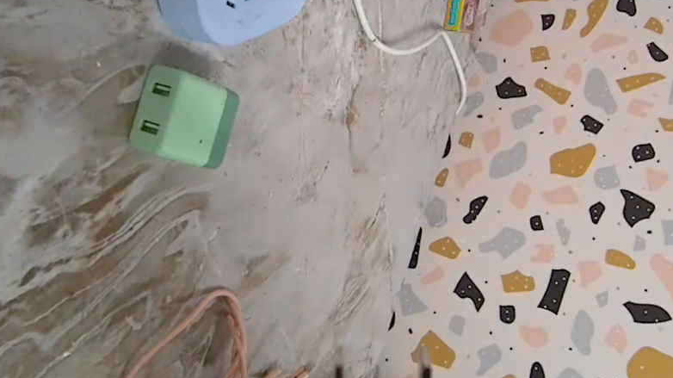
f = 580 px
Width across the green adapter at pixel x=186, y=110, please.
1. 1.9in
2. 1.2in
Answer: 1
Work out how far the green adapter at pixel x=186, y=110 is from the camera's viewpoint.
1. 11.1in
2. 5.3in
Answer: 1
